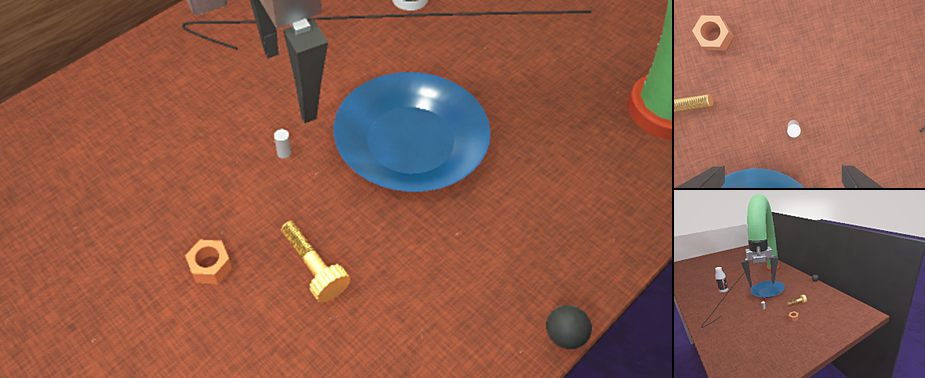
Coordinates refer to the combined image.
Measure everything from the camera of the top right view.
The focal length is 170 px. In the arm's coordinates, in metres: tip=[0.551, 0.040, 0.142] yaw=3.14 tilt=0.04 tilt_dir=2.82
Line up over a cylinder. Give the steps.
Cylinder: pixel (793, 128)
Going straight down, the gripper lands at: (786, 135)
Error right in the picture ≈ 0.009 m
Error up in the picture ≈ 0.017 m
Picture right, in the arm's axes = (cos(yaw), sin(yaw)) = (cos(3.14), sin(3.14)) = (-1.000, 0.002)
Picture up, in the arm's axes = (-sin(yaw), cos(yaw)) = (-0.002, -1.000)
Move = error right · picture right + error up · picture up = 0.009 · (-1.000, 0.002) + 0.017 · (-0.002, -1.000) = (-0.009, -0.017) m
New position = tip + move = (0.551, 0.040) + (-0.009, -0.017) = (0.542, 0.023) m
Distance to move = √((-0.009)² + (-0.017)²) = 0.019 m
Lined up before moving (within 0.02 m)? 0.019 < 0.02, so yes
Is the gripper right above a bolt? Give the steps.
Bolt: pixel (693, 102)
Going straight down, the gripper lands at: (786, 135)
Error right in the picture ≈ -0.113 m
Error up in the picture ≈ 0.049 m
Picture right, in the arm's axes = (cos(yaw), sin(yaw)) = (cos(3.14), sin(3.14)) = (-1.000, 0.002)
Picture up, in the arm's axes = (-sin(yaw), cos(yaw)) = (-0.002, -1.000)
Move = error right · picture right + error up · picture up = -0.113 · (-1.000, 0.002) + 0.049 · (-0.002, -1.000) = (0.113, -0.049) m
New position = tip + move = (0.551, 0.040) + (0.113, -0.049) = (0.664, -0.009) m
Distance to move = √(0.113² + (-0.049)²) = 0.123 m
Lined up (within 0.02 m)? 0.123 ≥ 0.02, so no
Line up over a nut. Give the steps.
Nut: pixel (706, 28)
Going straight down, the gripper lands at: (786, 135)
Error right in the picture ≈ -0.105 m
Error up in the picture ≈ 0.145 m
Picture right, in the arm's axes = (cos(yaw), sin(yaw)) = (cos(3.14), sin(3.14)) = (-1.000, 0.002)
Picture up, in the arm's axes = (-sin(yaw), cos(yaw)) = (-0.002, -1.000)
Move = error right · picture right + error up · picture up = -0.105 · (-1.000, 0.002) + 0.145 · (-0.002, -1.000) = (0.105, -0.145) m
New position = tip + move = (0.551, 0.040) + (0.105, -0.145) = (0.656, -0.105) m
Distance to move = √(0.105² + (-0.145)²) = 0.179 m
Lined up before moving (within 0.02 m)? 0.179 ≥ 0.02, so no
